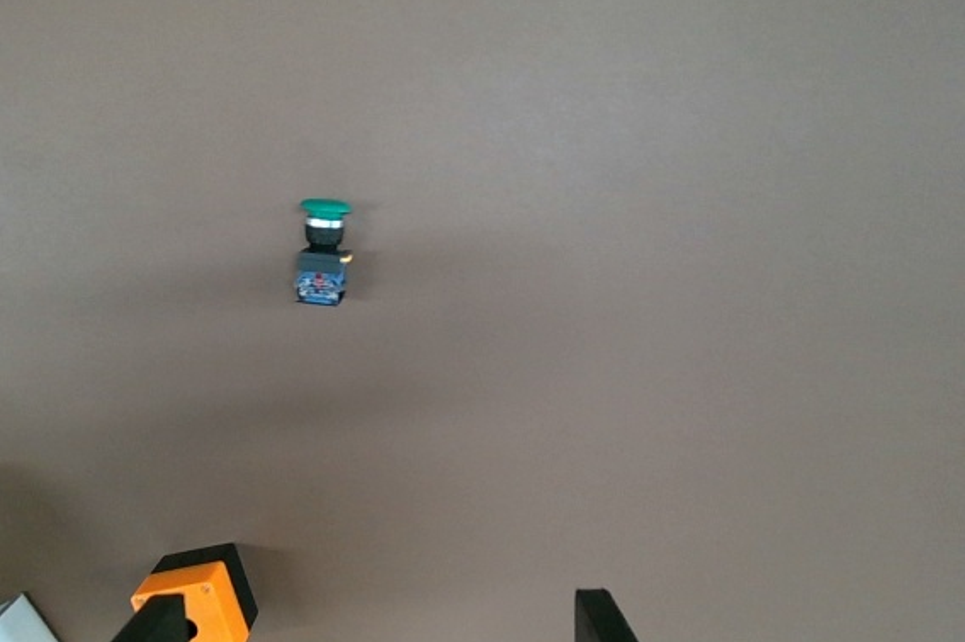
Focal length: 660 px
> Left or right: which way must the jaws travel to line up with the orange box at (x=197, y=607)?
I'd say left.
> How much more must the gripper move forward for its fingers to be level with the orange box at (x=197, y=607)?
Around 0.358 meters forward.
